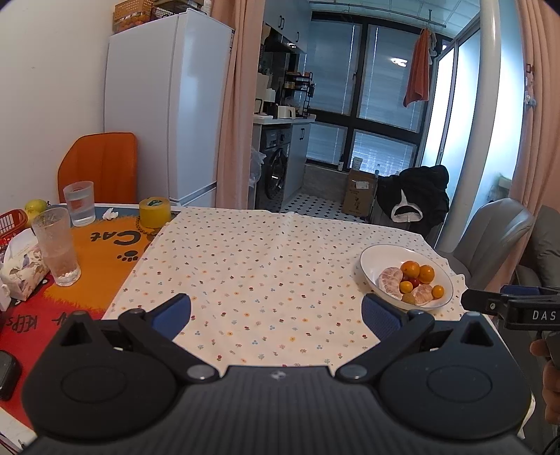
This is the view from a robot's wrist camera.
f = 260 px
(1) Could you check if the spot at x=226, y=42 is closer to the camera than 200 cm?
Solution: Yes
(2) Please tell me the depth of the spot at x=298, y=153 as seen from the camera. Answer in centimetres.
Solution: 262.9 cm
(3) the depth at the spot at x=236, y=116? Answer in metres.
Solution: 1.260 m
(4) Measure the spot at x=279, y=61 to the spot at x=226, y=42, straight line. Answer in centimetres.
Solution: 185.8 cm
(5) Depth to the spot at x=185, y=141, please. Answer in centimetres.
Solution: 102.9 cm
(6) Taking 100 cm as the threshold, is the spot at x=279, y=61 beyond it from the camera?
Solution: Yes
